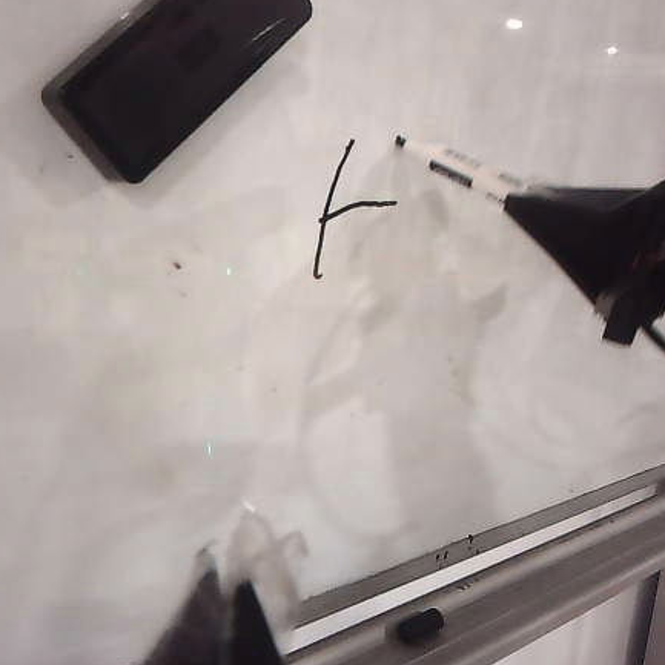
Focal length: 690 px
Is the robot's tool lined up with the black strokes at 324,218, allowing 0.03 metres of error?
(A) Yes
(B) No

B

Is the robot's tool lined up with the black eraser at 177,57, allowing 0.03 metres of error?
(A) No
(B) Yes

A

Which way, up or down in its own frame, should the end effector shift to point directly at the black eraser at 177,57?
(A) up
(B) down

A

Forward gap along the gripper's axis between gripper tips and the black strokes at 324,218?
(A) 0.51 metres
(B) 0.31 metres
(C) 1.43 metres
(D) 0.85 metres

B

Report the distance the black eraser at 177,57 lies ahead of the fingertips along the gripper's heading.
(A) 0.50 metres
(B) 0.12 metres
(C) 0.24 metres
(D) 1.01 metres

C

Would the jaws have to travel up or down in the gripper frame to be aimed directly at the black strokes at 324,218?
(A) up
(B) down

B

